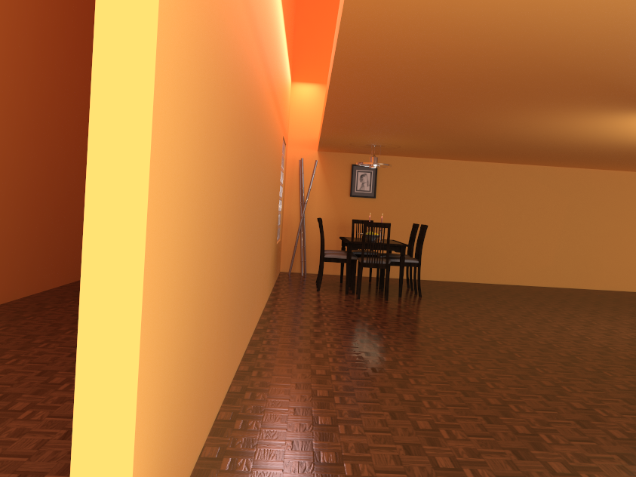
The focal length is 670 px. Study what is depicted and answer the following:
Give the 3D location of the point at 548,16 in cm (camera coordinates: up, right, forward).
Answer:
(89, 93, 266)

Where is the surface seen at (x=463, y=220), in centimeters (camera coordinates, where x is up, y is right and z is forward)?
(26, 206, 940)

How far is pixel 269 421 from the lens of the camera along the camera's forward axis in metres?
2.78

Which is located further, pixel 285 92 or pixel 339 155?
pixel 339 155

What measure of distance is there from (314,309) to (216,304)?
3.46 m

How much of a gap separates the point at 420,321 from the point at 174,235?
4194 mm

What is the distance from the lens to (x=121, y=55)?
136 centimetres

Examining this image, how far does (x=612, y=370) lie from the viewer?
162 inches

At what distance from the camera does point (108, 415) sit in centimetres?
139

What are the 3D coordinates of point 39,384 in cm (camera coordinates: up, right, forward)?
(-67, -128, 314)

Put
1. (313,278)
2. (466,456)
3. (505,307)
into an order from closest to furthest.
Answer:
1. (466,456)
2. (505,307)
3. (313,278)

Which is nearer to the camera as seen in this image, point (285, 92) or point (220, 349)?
point (220, 349)

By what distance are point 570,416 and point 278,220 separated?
18.0 ft

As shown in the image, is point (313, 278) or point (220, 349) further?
point (313, 278)

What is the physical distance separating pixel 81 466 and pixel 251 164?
2507mm

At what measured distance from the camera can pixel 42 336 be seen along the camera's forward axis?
13.7 feet

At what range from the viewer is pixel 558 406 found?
10.6 ft

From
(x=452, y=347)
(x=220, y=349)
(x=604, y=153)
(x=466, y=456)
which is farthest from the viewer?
(x=604, y=153)

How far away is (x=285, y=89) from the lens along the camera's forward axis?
7525 millimetres

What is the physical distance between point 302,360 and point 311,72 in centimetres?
614

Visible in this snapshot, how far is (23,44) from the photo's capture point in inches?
212

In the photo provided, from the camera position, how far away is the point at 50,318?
15.8ft

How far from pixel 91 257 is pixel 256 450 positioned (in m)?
1.31
